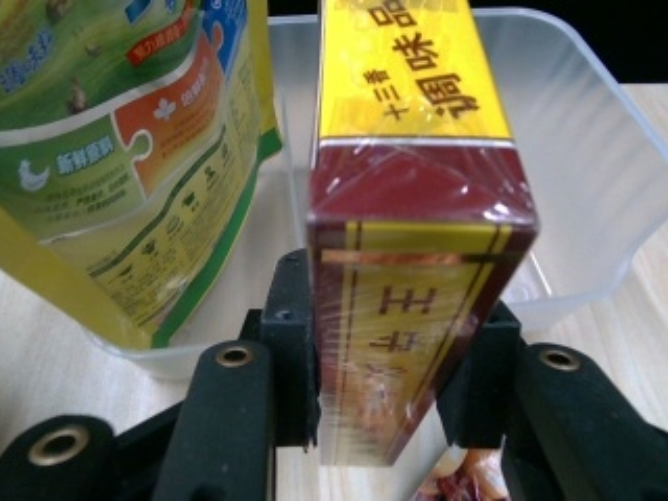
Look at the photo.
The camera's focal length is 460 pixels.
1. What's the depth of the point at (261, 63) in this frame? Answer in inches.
8.2 inches.
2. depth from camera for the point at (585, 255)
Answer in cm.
22.5 centimetres.
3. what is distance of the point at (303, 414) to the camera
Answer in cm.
7.7 centimetres.
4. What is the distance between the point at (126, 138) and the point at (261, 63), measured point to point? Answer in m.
0.102 metres.
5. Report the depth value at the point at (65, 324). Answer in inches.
8.8 inches.
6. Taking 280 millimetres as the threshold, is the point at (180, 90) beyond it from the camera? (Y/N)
N.
